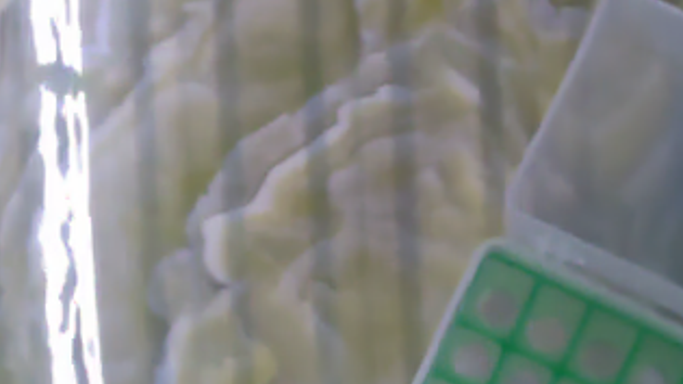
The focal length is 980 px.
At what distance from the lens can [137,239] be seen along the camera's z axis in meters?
0.466

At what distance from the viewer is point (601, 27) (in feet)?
1.342

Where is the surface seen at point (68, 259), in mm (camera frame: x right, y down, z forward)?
(-126, 31, 475)

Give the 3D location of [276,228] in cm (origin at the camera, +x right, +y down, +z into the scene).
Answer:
(-2.9, 1.7, 45.0)

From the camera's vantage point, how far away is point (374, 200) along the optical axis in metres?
0.438

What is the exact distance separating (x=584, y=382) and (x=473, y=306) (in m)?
0.040

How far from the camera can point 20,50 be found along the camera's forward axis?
474 millimetres

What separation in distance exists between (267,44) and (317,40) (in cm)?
2.3

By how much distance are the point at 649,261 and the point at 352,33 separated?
16.4 centimetres

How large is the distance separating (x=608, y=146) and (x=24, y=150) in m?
0.269

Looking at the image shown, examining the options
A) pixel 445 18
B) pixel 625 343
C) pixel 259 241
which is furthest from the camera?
pixel 259 241

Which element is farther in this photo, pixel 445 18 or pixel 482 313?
pixel 445 18

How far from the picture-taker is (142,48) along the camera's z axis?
0.460 meters

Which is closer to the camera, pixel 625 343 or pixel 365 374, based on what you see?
pixel 625 343

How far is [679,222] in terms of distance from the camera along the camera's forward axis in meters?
0.405

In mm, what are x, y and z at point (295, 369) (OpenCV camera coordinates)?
(-20, 81, 452)

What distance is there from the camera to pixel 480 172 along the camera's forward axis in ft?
1.397

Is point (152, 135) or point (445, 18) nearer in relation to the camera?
point (445, 18)

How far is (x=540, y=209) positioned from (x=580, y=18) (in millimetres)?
84

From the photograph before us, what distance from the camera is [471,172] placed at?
427mm

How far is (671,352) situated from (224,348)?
0.768 feet

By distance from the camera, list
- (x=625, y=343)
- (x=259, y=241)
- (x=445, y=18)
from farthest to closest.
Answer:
1. (x=259, y=241)
2. (x=445, y=18)
3. (x=625, y=343)

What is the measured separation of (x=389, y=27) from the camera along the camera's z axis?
1.415 ft
